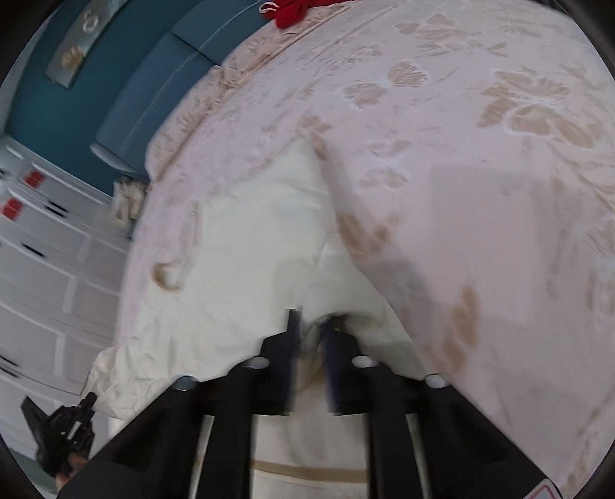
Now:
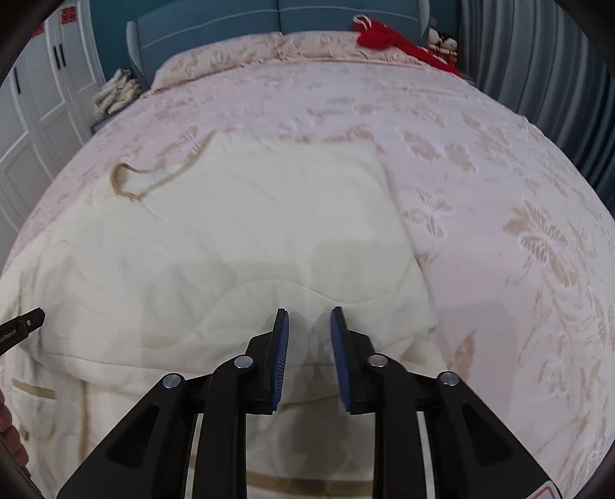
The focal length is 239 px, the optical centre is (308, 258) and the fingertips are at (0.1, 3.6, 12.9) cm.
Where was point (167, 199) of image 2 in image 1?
[194, 278]
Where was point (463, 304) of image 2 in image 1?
[450, 252]
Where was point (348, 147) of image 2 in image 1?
[281, 159]
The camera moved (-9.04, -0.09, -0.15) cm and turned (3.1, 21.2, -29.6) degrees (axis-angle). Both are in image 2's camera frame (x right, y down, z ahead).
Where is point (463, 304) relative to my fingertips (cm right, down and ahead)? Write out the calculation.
Match in image 1: (450, 252)
Lens distortion: too large to triangulate
Estimated depth: about 14.9 cm
Right of the camera: about 11.6 cm
Down from the camera: about 3.5 cm
From the fingertips = (right, down, depth) - fingertips = (11.6, 3.5, 14.9) - (0.1, 3.6, 12.9) = (11.5, -0.1, 2.0) cm
Between the fingers? no
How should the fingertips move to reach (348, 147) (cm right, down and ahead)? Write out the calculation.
Match in image 1: (281, 159)
Lens distortion: small
Corrected for the turn = (281, 159) rotated by (-3.1, -21.2, 29.6) degrees = (244, 143)
Shift in x = 244 - 348 = -104 px
Pixels from centre = 244 - 308 = -64 px
Depth = (focal length * move right - pixels from centre * move ahead) / shift = (239 * (-9.04) - (-64) * (-0.15)) / (-104) = (-2160.56 - 9.6) / (-104) = -2170.16 / (-104) = 20.9 cm
Right of the camera: about 3.8 cm
Down from the camera: about -10.6 cm
From the fingertips = (right, down, depth) - fingertips = (3.8, -10.6, 20.9) - (0.1, 3.6, 12.9) = (3.7, -14.2, 8.0) cm
Between the fingers? no
